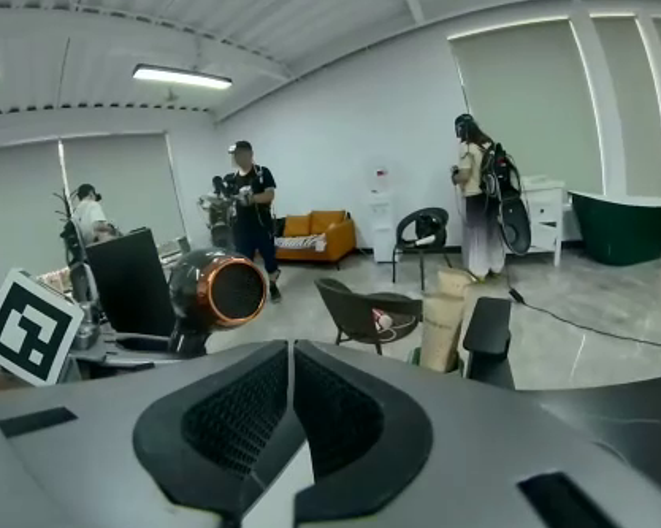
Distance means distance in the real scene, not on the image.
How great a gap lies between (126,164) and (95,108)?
36.26 inches

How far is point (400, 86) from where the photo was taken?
2.302 meters

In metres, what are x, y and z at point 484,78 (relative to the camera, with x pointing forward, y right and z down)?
(1.953, 1.769, -1.914)

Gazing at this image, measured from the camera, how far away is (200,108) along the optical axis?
10.427 ft

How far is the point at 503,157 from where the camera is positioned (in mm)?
1561

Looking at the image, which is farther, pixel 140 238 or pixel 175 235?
pixel 175 235

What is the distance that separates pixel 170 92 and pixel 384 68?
257.7cm

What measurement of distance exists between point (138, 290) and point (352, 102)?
2.961 meters

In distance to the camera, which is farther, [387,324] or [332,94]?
[332,94]

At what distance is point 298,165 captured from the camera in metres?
3.169

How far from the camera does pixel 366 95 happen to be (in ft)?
8.135

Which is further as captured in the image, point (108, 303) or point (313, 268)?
point (313, 268)

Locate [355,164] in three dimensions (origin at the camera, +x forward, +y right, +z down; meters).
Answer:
(2.855, 0.343, -1.246)

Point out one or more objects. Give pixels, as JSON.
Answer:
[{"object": "hair dryer", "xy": [217, 289]}]

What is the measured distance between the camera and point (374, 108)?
2.507 metres

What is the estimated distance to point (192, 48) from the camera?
1.440 m

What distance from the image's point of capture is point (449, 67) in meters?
2.020

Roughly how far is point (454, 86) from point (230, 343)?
11.014 feet
